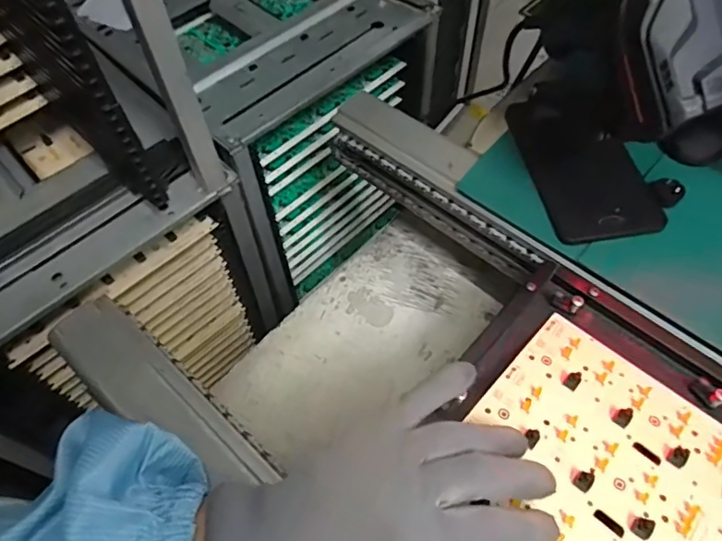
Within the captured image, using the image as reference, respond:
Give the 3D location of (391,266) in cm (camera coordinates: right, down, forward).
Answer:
(3.0, -0.4, 52.0)

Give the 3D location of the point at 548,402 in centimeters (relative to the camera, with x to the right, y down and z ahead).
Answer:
(11.7, 8.2, 32.5)

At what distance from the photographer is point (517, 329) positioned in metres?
0.361

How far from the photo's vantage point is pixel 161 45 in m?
0.350

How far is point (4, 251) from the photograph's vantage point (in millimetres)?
432

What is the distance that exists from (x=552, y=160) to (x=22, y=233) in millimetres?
444

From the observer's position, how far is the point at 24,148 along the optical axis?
1.863ft

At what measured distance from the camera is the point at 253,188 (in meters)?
0.567

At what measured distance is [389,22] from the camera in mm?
617

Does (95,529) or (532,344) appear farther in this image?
(532,344)

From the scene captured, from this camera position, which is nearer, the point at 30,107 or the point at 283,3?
the point at 30,107

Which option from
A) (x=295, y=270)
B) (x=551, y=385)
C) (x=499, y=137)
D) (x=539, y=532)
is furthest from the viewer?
(x=295, y=270)

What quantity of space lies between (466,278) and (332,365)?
0.155m

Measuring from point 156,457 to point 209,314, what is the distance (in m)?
0.355

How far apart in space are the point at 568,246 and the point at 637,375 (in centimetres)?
10.1

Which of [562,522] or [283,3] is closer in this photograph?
[562,522]

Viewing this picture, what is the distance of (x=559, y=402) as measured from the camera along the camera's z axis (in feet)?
1.069

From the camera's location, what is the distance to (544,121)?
43.4 centimetres

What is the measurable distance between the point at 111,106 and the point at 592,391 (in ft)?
1.197

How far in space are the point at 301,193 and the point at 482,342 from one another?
15.13 inches

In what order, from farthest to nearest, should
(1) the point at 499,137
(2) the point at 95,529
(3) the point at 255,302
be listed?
1. (3) the point at 255,302
2. (1) the point at 499,137
3. (2) the point at 95,529

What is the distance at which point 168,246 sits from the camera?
1.660 feet

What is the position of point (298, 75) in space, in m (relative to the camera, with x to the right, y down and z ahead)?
(-0.068, -0.213, 0.572)
